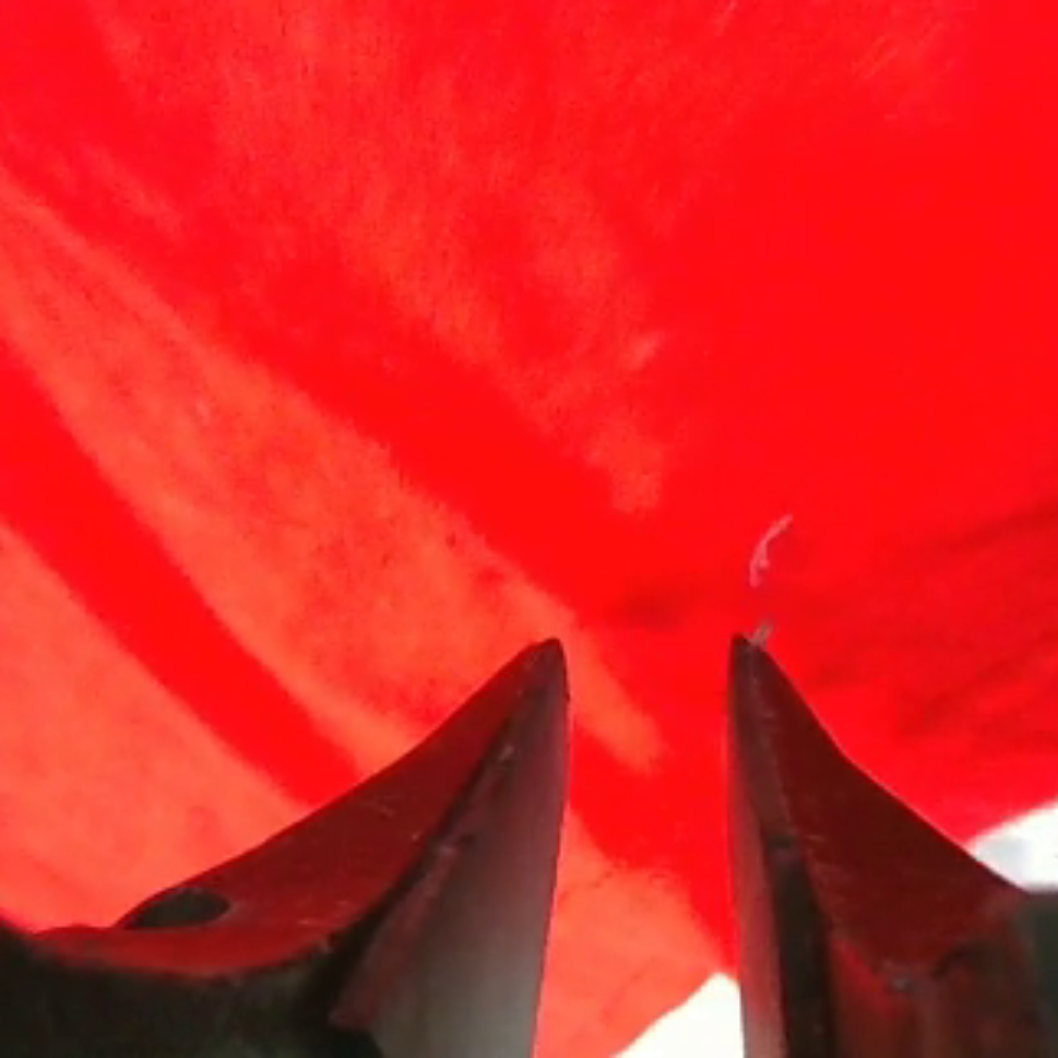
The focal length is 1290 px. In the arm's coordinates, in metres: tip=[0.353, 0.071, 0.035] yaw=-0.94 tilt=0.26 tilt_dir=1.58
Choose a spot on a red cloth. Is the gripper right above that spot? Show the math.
Red cloth: at (280, 227)
Where the gripper would land: (682, 554)
Gap right in the image ≈ -0.046 m
Gap up in the image ≈ 0.042 m
Image right, in the arm's axes = (cos(yaw), sin(yaw)) = (cos(-0.94), sin(-0.94)) = (0.590, -0.808)
Image up, in the arm's axes = (-sin(yaw), cos(yaw)) = (0.808, 0.590)
Move = gap right × image right + gap up × image up = -0.046 × (0.590, -0.808) + 0.042 × (0.808, 0.590) = (0.007, 0.062) m
Target = tip + move = (0.353, 0.071) + (0.007, 0.062) = (0.360, 0.133) m
Length of the move = √(0.007² + 0.062²) = 0.062 m
Lined up (within 0.02 m)? 0.062 ≥ 0.02, so no
